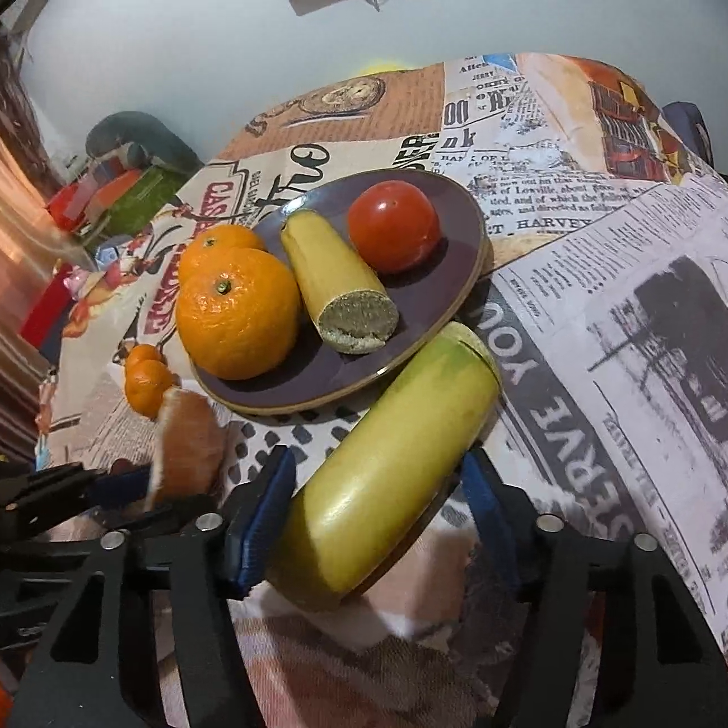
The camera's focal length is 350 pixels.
[request] In this image, is the thick yellow-green cut stalk seen at 357,507 narrower than 0.07 metres? Yes or no?
[reply] yes
[request] I'd like to know the distance between the orange seen at 239,307 and the thick yellow-green cut stalk seen at 357,507. Answer in meters.
[reply] 0.097 metres
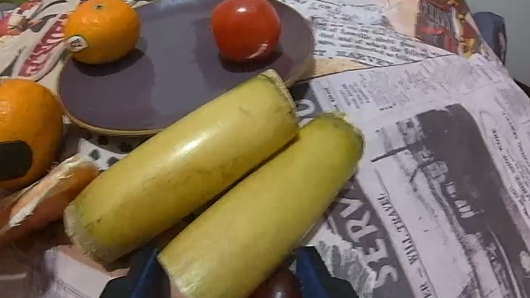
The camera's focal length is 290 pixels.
[request] I'd like to know the distance between the orange seen at 101,31 and the thick yellow-green cut stalk seen at 239,241. Answer in meters.
[reply] 0.177 metres
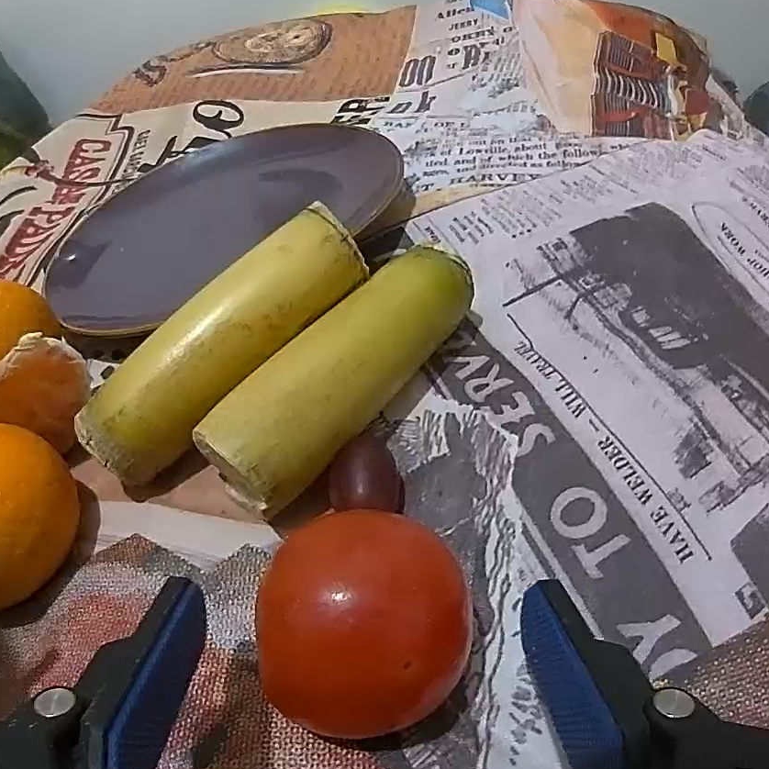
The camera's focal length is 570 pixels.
[request] I'd like to know the distance between the red tomato seen at 363,614 and the plate seen at 184,221. Answer in meters.
[reply] 0.268 metres
